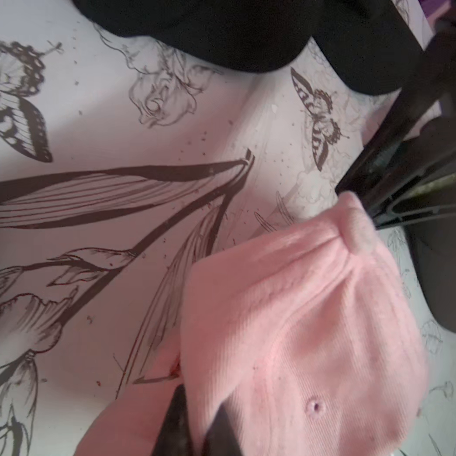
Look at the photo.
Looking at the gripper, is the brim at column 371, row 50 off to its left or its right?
right
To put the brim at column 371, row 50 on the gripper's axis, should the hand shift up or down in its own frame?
up
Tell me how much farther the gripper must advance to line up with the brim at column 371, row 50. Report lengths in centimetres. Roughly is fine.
30 centimetres
